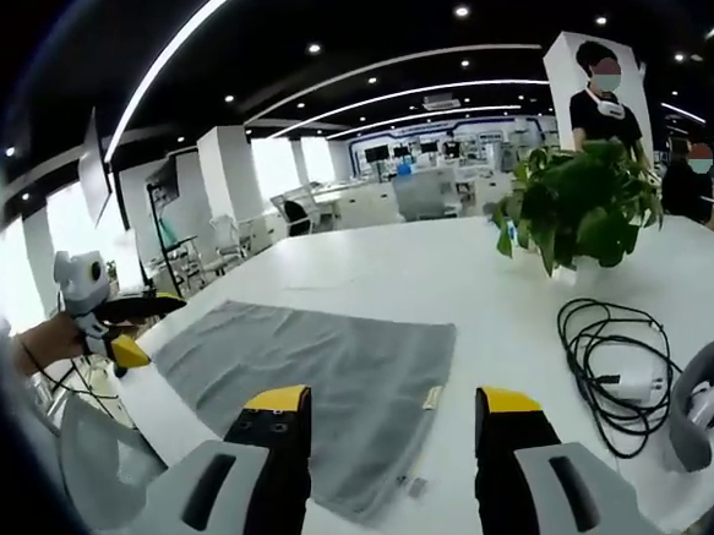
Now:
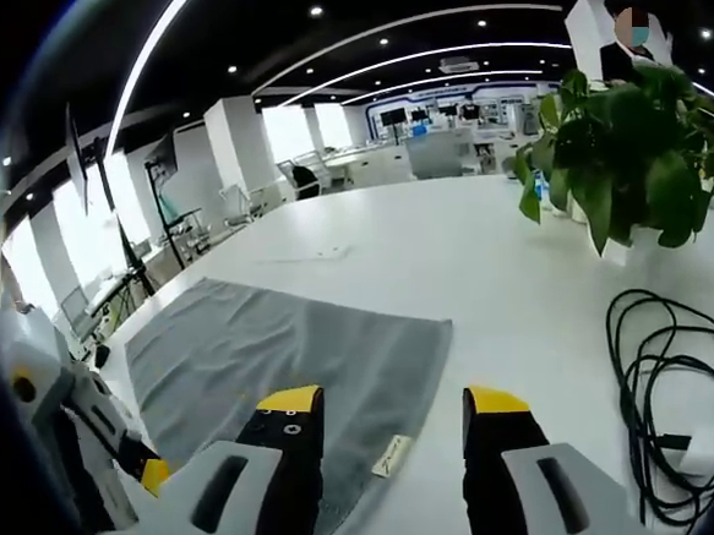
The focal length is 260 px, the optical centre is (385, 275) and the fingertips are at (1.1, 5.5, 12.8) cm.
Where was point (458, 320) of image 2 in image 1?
[459, 324]
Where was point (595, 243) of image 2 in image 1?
[547, 270]
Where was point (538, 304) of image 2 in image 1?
[509, 311]
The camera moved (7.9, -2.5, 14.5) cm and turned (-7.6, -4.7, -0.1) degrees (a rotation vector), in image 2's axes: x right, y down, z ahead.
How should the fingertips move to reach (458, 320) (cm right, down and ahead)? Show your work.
Same point in image 1: (459, 324)
Lens distortion: small
Without the rotation = (459, 324) rotated by (7.6, 4.7, 0.1) degrees = (481, 290)
Shift in y = 290 - 320 = -30 px
Pixels from centre = 290 - 275 = 15 px
Depth = (focal length * move down - pixels from centre * move ahead) / shift = (260 * (-2.5) - 15 * 14.5) / (-30) = (-650 - 217.5) / (-30) = -867.5 / (-30) = 28.9 cm
Right of the camera: about 8.4 cm
Down from the camera: about 5.2 cm
From the fingertips = (right, down, depth) - fingertips = (8.4, 5.2, 28.9) - (1.1, 5.5, 12.8) = (7.3, -0.3, 16.1) cm
Would the fingertips close on that exact spot? no
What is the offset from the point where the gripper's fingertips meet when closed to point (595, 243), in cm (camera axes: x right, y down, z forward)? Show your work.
Same point in image 1: (547, 270)
Lens distortion: too large to triangulate
Depth: about 21.8 cm
Right of the camera: about 23.5 cm
Down from the camera: about -3.7 cm
From the fingertips = (right, down, depth) - fingertips = (23.5, -3.7, 21.8) - (1.1, 5.5, 12.8) = (22.4, -9.2, 9.0) cm
Would the fingertips close on that exact spot? no
